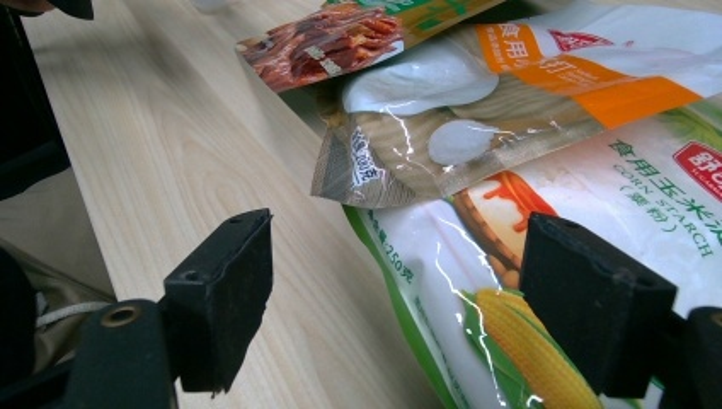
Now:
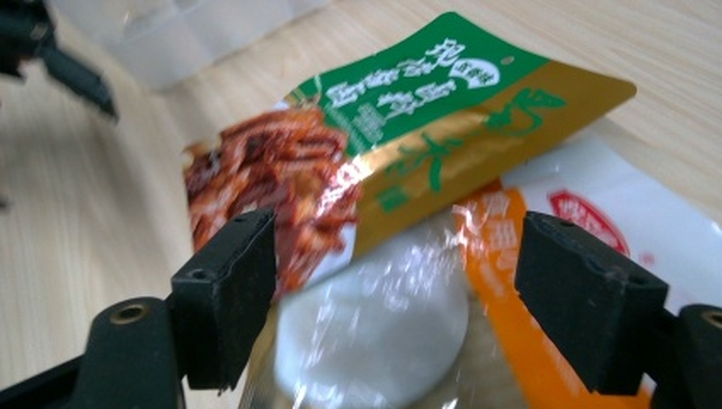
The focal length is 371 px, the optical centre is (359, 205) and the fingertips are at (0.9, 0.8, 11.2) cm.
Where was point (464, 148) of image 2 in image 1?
out of view
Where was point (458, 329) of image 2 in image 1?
[484, 89]
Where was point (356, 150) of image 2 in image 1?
[394, 11]
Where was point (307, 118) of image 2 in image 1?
[346, 7]
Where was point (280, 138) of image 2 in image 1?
[325, 19]
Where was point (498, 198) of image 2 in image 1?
[510, 25]
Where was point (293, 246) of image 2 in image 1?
[353, 57]
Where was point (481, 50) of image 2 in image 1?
out of view
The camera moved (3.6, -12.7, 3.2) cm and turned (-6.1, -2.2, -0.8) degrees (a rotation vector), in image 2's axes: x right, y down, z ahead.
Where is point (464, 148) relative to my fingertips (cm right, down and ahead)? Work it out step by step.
In image 1: out of view, so can't triangulate
Estimated depth: about 18.7 cm
Right of the camera = (x - centre x) * depth / focal length = (464 - 359) * 18.7 / 371 = 5.3 cm
Down from the camera = (y - centre y) * depth / focal length = (148 - 205) * 18.7 / 371 = -2.9 cm
Offset = (right, down, depth) - fingertips = (5.3, -2.9, 18.7) - (0.9, 0.8, 11.2) = (4.4, -3.7, 7.5) cm
Between the fingers? no
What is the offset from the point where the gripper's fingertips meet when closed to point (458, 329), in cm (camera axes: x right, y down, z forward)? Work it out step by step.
In image 1: (484, 89)
Lens distortion: small
Without the rotation = (484, 89) rotated by (6.1, 2.2, 0.8) degrees = (508, 44)
Disparity in y = 44 - 329 = -285 px
Pixels from centre = 44 - 205 = -161 px
Depth = (focal length * move down - pixels from centre * move ahead) / disparity = (371 * (-12.7) - (-161) * 3.2) / (-285) = (-4711.7 - (-515.2)) / (-285) = -4196.5 / (-285) = 14.7 cm
Right of the camera = (x - centre x) * depth / focal length = (458 - 359) * 14.7 / 371 = 3.9 cm
Down from the camera = (y - centre y) * depth / focal length = (329 - 205) * 14.7 / 371 = 4.9 cm
Offset = (right, down, depth) - fingertips = (3.9, 4.9, 14.7) - (0.9, 0.8, 11.2) = (3.0, 4.1, 3.5) cm
Between the fingers? no
